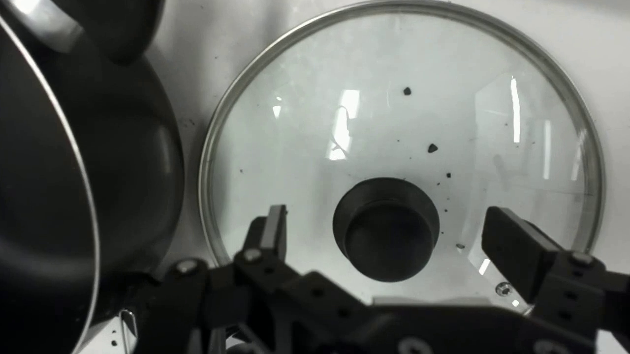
- Euclidean the spot at pixel (x=310, y=278)–the black knob at (x=389, y=236) (millimetres): 109
- measured depth of the black knob at (x=389, y=236) (millimetres): 198
- closest to lens, the spot at pixel (x=504, y=43) or the spot at pixel (x=191, y=116): spot at pixel (x=504, y=43)
- the spot at pixel (x=584, y=210) range from camera (millimetres): 225
- further back: the spot at pixel (x=351, y=83) or the spot at pixel (x=310, y=278): spot at pixel (x=351, y=83)
